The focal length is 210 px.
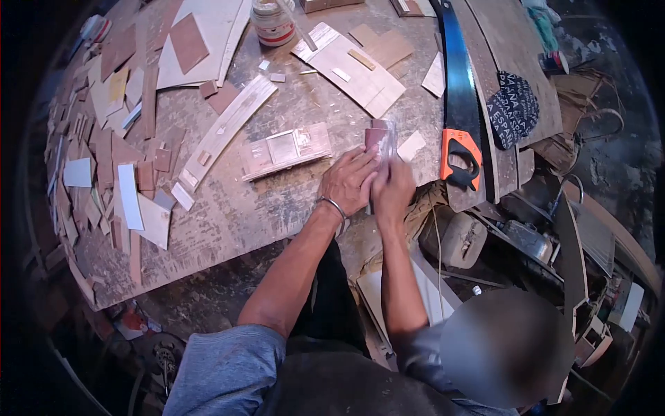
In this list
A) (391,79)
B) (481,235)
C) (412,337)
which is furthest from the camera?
(481,235)

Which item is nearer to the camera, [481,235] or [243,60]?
[243,60]

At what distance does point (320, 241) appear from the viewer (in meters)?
0.347

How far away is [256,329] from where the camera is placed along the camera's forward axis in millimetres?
209

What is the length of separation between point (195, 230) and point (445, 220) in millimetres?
1094

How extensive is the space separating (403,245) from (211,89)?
487 mm

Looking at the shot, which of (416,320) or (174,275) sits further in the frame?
(174,275)

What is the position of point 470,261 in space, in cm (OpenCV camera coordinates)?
(70.4, 25.7, 102.0)

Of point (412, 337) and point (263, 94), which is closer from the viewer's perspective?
point (412, 337)

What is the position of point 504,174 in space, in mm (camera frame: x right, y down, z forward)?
(479, -122, 498)

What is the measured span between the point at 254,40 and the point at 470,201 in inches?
26.58

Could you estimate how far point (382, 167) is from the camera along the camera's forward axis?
0.412 meters

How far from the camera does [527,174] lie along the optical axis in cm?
52.8

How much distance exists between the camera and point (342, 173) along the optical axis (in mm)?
379

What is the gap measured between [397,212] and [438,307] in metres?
0.810

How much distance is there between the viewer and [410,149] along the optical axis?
434 mm

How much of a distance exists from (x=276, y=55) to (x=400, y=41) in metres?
0.279

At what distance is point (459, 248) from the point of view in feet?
3.275

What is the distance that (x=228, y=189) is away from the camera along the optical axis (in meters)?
0.389

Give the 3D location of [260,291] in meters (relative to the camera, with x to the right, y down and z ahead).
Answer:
(-0.109, 0.099, 0.250)

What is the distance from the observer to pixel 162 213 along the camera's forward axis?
0.348m

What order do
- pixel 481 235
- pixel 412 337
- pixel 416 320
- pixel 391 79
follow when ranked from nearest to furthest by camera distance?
1. pixel 412 337
2. pixel 416 320
3. pixel 391 79
4. pixel 481 235

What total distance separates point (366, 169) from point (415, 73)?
271 mm
